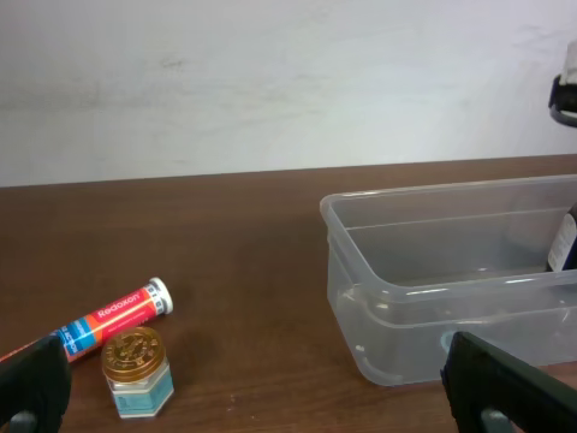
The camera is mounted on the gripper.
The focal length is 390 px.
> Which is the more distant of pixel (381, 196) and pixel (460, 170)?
pixel (460, 170)
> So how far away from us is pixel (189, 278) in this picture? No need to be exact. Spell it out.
thirty-nine centimetres
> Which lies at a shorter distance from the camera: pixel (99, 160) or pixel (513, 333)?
pixel (513, 333)
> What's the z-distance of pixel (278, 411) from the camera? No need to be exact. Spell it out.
twenty-seven centimetres
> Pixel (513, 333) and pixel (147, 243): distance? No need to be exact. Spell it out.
thirty-six centimetres
